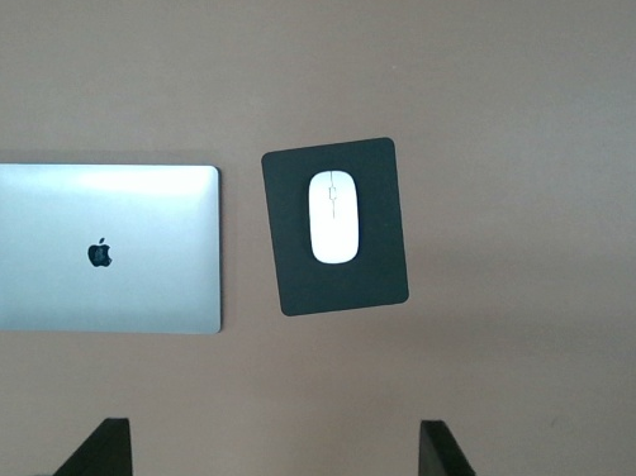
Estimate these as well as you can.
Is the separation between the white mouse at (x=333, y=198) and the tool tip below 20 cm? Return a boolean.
false
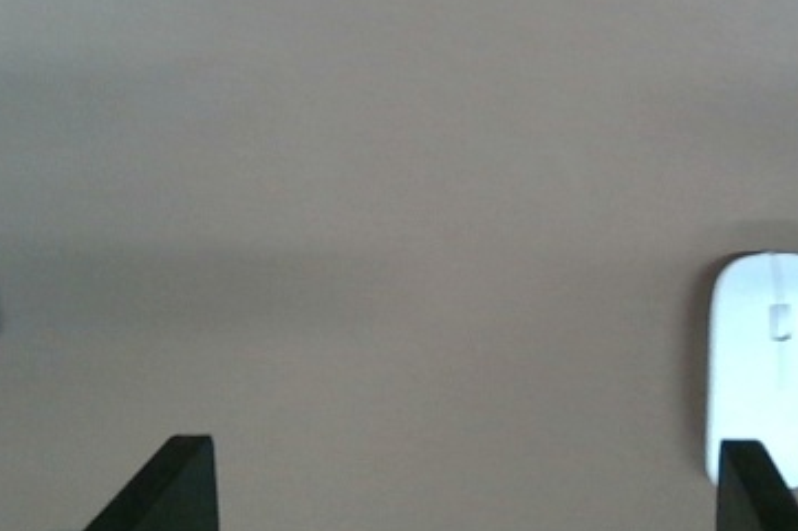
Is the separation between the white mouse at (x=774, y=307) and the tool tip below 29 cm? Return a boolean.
true
